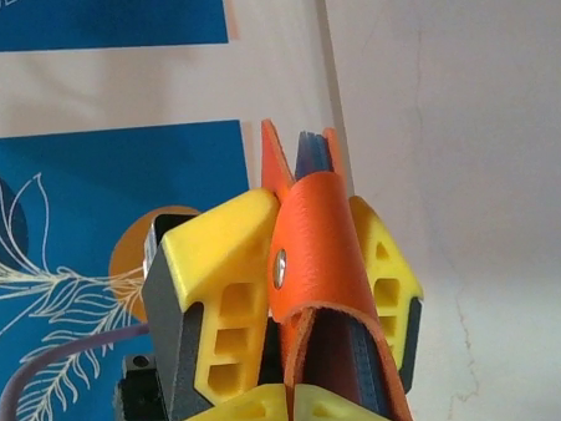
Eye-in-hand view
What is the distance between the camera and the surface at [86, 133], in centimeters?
The camera is 61.8 centimeters from the surface at [86, 133].

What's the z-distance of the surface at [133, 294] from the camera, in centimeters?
It's 60.3 centimeters away.

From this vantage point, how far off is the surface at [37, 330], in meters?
It's roughly 0.569 meters from the lens.

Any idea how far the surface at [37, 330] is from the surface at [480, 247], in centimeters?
roughly 49.5 centimeters

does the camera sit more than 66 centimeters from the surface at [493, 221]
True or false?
false

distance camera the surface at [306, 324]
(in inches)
3.9 inches.

